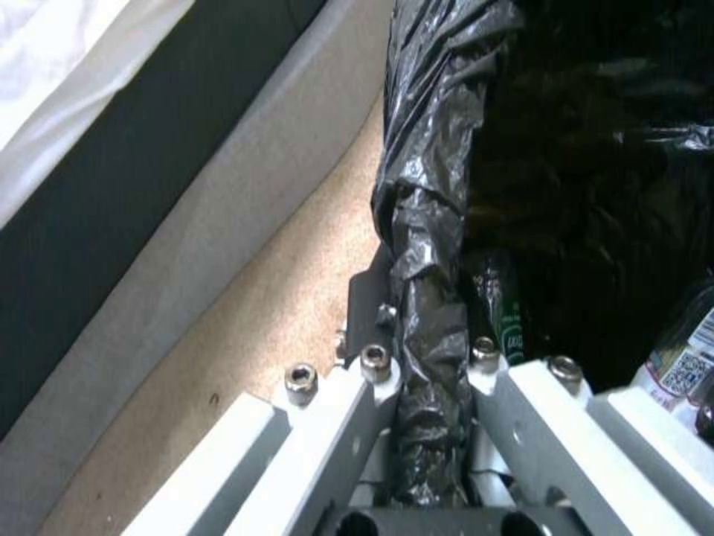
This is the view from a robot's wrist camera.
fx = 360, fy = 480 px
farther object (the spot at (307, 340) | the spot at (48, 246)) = spot at (307, 340)
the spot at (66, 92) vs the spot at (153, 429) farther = spot at (153, 429)
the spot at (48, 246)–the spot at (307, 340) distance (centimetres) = 33.2
